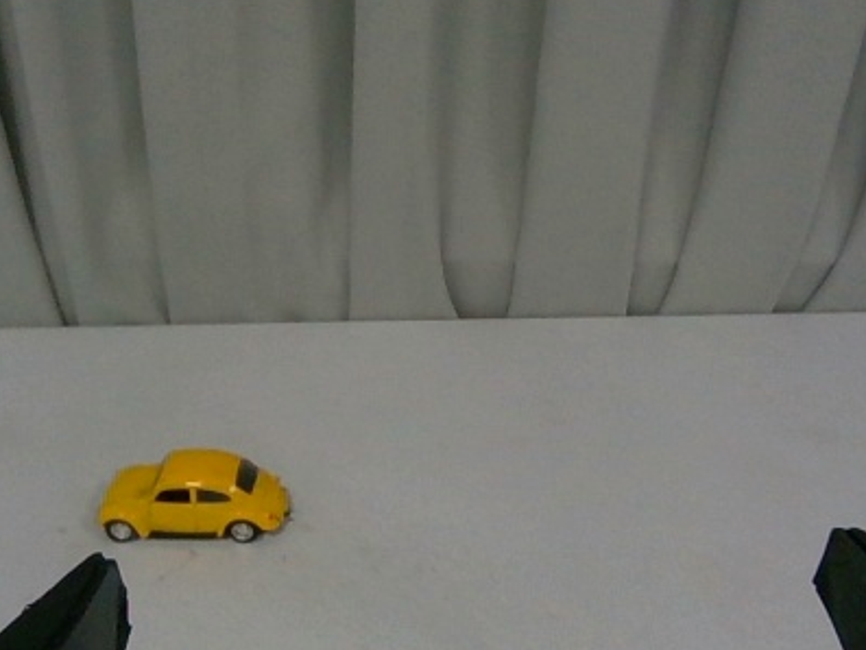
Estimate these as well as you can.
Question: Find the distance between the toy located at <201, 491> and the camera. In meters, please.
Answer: 0.456 m

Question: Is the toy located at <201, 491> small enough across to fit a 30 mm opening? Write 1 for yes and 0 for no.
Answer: 0

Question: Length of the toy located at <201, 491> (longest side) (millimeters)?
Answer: 99 mm

